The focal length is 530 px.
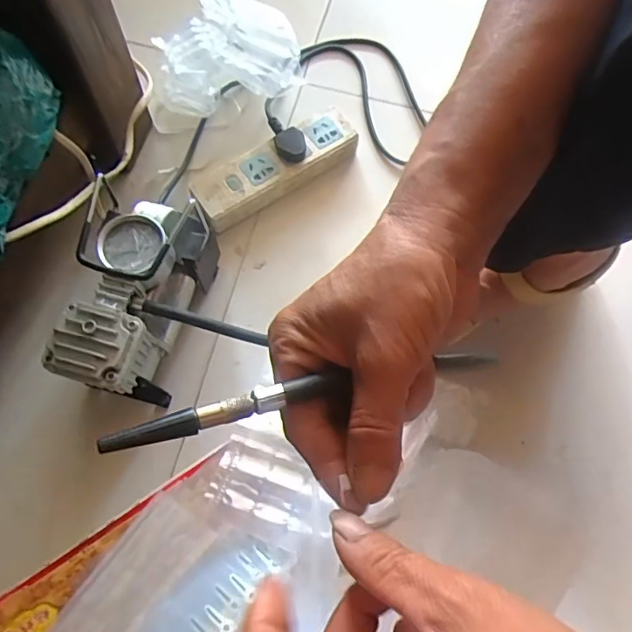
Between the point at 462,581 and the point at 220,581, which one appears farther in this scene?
the point at 220,581

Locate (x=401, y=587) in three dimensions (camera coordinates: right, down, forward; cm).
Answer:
(3.0, 9.5, 18.6)

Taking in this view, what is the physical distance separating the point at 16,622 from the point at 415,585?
42.6 cm

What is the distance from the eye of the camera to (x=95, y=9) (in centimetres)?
45.3

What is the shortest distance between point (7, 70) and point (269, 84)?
0.878ft

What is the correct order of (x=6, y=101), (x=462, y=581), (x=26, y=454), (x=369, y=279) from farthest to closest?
(x=26, y=454) > (x=6, y=101) > (x=369, y=279) > (x=462, y=581)

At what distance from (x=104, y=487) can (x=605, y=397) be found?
49.4 cm

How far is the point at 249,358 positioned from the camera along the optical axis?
1.740 feet

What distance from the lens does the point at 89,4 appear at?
445 mm

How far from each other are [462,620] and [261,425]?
1.106ft

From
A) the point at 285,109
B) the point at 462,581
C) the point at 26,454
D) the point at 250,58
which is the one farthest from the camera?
the point at 285,109

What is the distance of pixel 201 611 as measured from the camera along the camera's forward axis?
1.454 ft

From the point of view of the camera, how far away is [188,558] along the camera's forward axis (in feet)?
1.505

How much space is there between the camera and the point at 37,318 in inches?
21.10

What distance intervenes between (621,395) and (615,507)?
0.108 m

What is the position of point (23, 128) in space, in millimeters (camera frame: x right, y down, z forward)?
(-233, -149, 422)

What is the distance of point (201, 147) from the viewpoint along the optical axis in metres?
0.619

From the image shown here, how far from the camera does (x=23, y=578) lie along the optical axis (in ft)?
1.542

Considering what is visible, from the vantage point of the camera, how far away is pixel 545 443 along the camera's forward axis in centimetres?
51.5

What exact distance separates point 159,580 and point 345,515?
31.3 centimetres

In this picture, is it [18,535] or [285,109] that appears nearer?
[18,535]

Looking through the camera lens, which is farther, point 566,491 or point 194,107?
point 194,107

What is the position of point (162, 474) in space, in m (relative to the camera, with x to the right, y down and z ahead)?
(-0.146, 0.151, 0.506)
